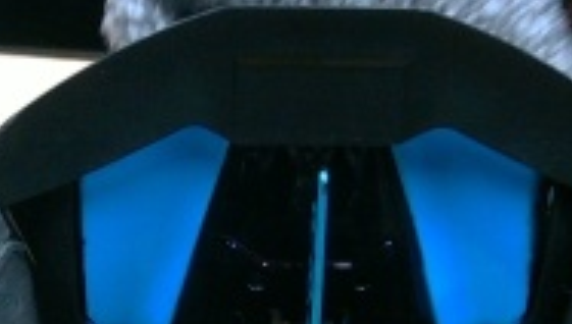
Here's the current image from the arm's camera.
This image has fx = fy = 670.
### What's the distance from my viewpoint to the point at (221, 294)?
3.3 inches

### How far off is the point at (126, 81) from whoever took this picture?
2.9 inches

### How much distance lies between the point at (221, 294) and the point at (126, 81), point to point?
1.1 inches

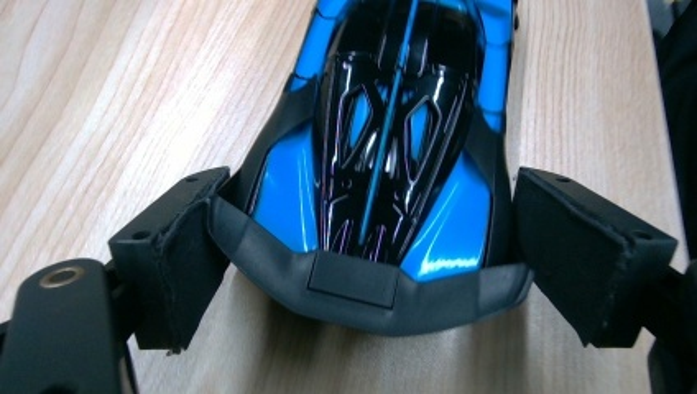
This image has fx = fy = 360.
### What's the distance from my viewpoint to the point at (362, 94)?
3.5 inches

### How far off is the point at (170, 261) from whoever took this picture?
2.5 inches

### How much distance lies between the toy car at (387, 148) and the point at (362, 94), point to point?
0.6 inches

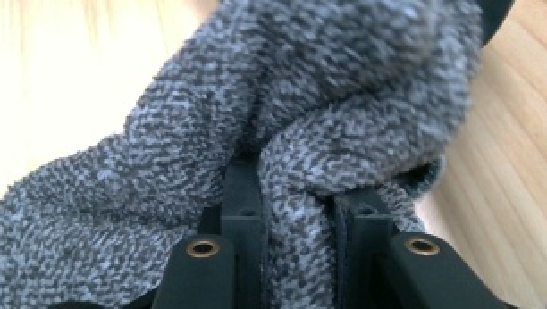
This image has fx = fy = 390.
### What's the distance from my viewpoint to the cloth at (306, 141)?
3.2 inches

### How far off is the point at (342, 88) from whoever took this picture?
3.0 inches

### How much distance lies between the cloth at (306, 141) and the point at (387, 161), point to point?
0.7 inches

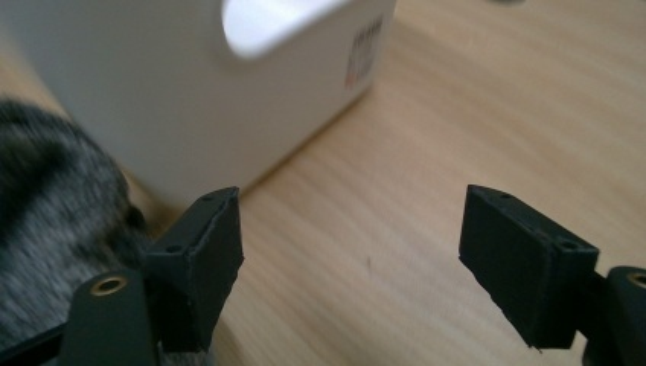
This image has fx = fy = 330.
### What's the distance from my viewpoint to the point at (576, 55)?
10.3 inches

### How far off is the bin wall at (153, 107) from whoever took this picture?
4.5 inches

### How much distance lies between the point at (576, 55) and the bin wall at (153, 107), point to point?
12.2 inches

